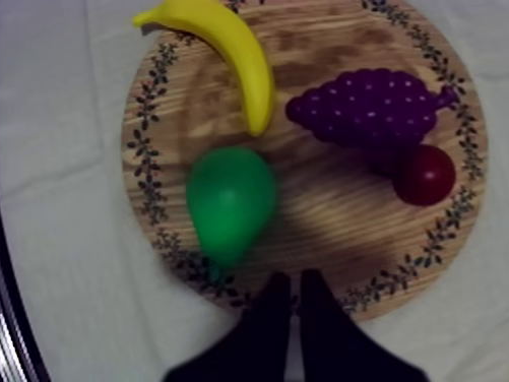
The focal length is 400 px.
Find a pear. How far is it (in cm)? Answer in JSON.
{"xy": [230, 201], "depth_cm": 24.3}
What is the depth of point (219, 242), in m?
0.249
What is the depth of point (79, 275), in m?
0.277
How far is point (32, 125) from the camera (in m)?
0.281
